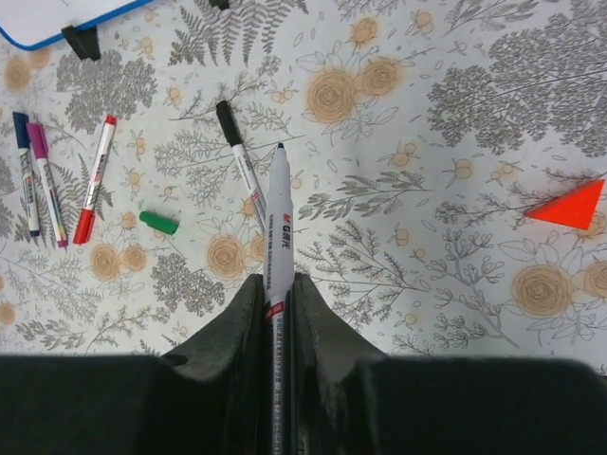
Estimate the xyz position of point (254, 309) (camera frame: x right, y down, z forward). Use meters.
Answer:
(-0.013, 0.022, 0.109)

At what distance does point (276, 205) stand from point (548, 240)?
24.4cm

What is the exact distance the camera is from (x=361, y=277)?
349mm

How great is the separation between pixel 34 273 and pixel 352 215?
0.380 meters

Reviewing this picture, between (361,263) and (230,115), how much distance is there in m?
0.174

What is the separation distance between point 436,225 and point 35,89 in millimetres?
444

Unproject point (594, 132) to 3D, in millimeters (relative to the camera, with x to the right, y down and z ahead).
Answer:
(200, -66, 293)

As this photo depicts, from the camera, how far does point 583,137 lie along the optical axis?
0.295 meters

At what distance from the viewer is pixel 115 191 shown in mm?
417

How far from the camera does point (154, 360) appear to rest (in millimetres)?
35

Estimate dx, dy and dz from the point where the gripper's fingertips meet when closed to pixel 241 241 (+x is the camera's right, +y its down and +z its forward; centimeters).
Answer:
(-4.9, -0.7, 23.0)

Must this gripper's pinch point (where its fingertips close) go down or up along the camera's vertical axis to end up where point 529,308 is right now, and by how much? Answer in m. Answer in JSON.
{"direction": "down", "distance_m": 0.041}

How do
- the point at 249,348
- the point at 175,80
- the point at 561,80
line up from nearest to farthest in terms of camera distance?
the point at 249,348, the point at 561,80, the point at 175,80

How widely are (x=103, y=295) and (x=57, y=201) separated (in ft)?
0.386

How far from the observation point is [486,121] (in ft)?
1.023

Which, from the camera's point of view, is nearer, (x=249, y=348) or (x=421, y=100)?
(x=249, y=348)

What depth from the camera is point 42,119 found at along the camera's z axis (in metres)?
0.438

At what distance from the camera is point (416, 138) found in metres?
0.327

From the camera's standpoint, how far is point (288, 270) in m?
0.135

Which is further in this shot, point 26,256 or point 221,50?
point 26,256

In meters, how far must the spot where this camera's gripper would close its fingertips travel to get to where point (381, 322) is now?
0.220

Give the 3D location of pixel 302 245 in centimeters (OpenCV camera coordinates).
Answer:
(-0.2, 1.6, 36.2)

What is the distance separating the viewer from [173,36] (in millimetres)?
382

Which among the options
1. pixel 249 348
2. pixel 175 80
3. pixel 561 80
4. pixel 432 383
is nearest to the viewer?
pixel 432 383

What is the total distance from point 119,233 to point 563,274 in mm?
399

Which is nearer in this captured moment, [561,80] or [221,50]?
[561,80]

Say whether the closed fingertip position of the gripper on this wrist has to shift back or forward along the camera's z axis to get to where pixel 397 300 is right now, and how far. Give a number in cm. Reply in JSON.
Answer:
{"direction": "forward", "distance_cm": 19.3}
